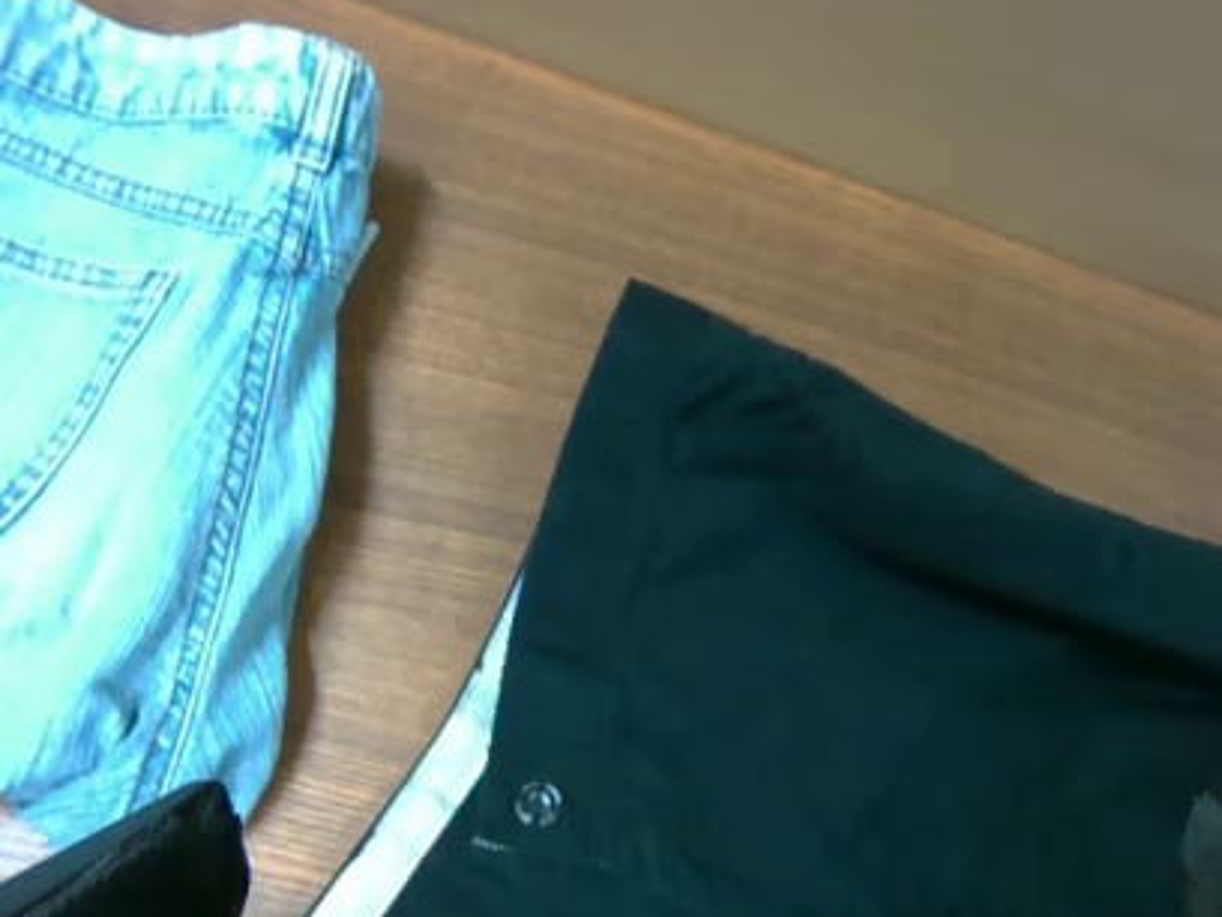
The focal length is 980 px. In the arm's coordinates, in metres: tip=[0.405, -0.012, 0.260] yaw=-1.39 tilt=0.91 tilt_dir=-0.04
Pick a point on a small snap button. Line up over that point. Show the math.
Small snap button: pixel (534, 804)
Going straight down, the gripper lands at: (502, 894)
Gap right in the image ≈ 0.009 m
Gap up in the image ≈ 0.030 m
Image right, in the arm's axes = (cos(yaw), sin(yaw)) = (cos(-1.39), sin(-1.39)) = (0.180, -0.984)
Image up, in the arm's axes = (-sin(yaw), cos(yaw)) = (0.984, 0.180)
Move = gap right * image right + gap up * image up = 0.009 * (0.180, -0.984) + 0.030 * (0.984, 0.180) = (0.031, -0.003) m
New position = tip + move = (0.405, -0.012) + (0.031, -0.003) = (0.436, -0.015) m
Distance to move = sqrt(0.031^2 + (-0.003)^2) = 0.031 m
Lined up before the move (within 0.02 m)? 0.031 >= 0.02, so no
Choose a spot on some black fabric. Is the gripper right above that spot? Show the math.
Black fabric: pixel (888, 693)
Going straight down, the gripper lands at: (502, 894)
Gap right in the image ≈ 0.144 m
Gap up in the image ≈ 0.077 m
Image right, in the arm's axes = (cos(yaw), sin(yaw)) = (cos(-1.39), sin(-1.39)) = (0.180, -0.984)
Image up, in the arm's axes = (-sin(yaw), cos(yaw)) = (0.984, 0.180)
Move = gap right * image right + gap up * image up = 0.144 * (0.180, -0.984) + 0.077 * (0.984, 0.180) = (0.102, -0.128) m
New position = tip + move = (0.405, -0.012) + (0.102, -0.128) = (0.507, -0.140) m
Distance to move = sqrt(0.102^2 + (-0.128)^2) = 0.164 m
Lined up (within 0.02 m)? 0.164 >= 0.02, so no
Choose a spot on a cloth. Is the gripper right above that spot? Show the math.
Cloth: pixel (64, 187)
Going straight down, the gripper lands at: (502, 894)
Gap right in the image ≈ -0.185 m
Gap up in the image ≈ 0.235 m
Image right, in the arm's axes = (cos(yaw), sin(yaw)) = (cos(-1.39), sin(-1.39)) = (0.180, -0.984)
Image up, in the arm's axes = (-sin(yaw), cos(yaw)) = (0.984, 0.180)
Move = gap right * image right + gap up * image up = -0.185 * (0.180, -0.984) + 0.235 * (0.984, 0.180) = (0.198, 0.224) m
New position = tip + move = (0.405, -0.012) + (0.198, 0.224) = (0.603, 0.212) m
Distance to move = sqrt(0.198^2 + 0.224^2) = 0.299 m
Lined up (within 0.02 m)? 0.299 >= 0.02, so no
